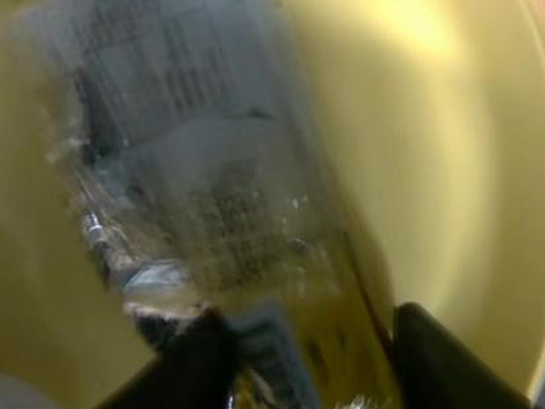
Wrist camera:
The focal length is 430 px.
### The yellow plate seen at (434, 65), left or right of the fingertips, and how much? Use m. Use signs: + is left.
-0.028

### How much should the hand move up or down, in its own frame, to line up with the yellow plate seen at (434, 65)? Use m. Positive means down.
-0.052

### Along the gripper's forward direction, how far do the fingertips have left to the yellow plate seen at (434, 65)? Use m.
0.024

